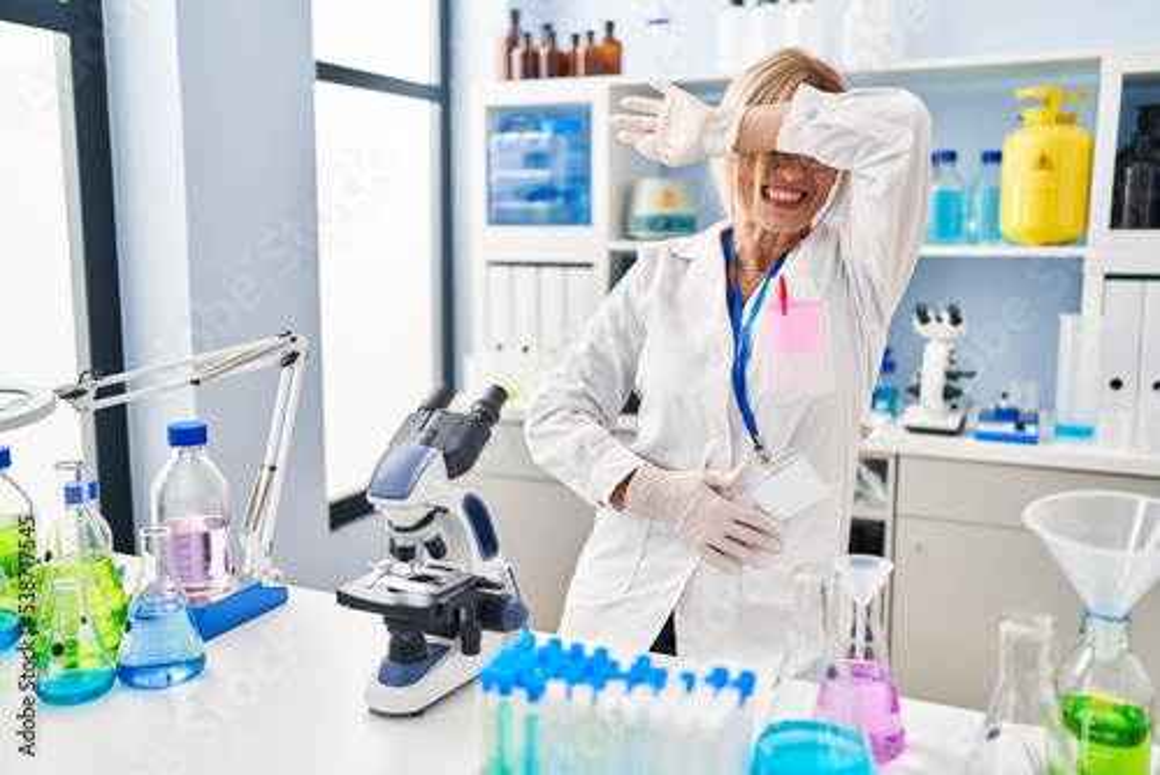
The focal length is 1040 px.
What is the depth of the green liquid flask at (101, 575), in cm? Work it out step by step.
Edge pixels: (65, 481), (115, 659)
Real span ≈ 23.0 cm
Apparent span = √((115 - 65)² + (659 - 481)²) = 185 px
Distance = focal length × real span / apparent span = 1040 × 23.0 / 185 = 129.3 cm
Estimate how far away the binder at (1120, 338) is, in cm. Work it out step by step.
Edge pixels: (1124, 279), (1116, 409)
Real span ≈ 30.9 cm
Apparent span = √((1124 - 1116)² + (409 - 279)²) = 130 px
Distance = focal length × real span / apparent span = 1040 × 30.9 / 130 = 247.2 cm
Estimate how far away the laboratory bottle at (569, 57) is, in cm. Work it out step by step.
Edge pixels: (572, 33), (569, 77)
Real span ≈ 12.6 cm
Apparent span = √((572 - 569)² + (77 - 33)²) = 44 px
Distance = focal length × real span / apparent span = 1040 × 12.6 / 44 = 297.8 cm
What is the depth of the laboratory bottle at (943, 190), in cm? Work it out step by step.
Edge pixels: (950, 148), (944, 244)
Real span ≈ 25.1 cm
Apparent span = √((950 - 944)² + (244 - 148)²) = 96 px
Distance = focal length × real span / apparent span = 1040 × 25.1 / 96 = 271.9 cm
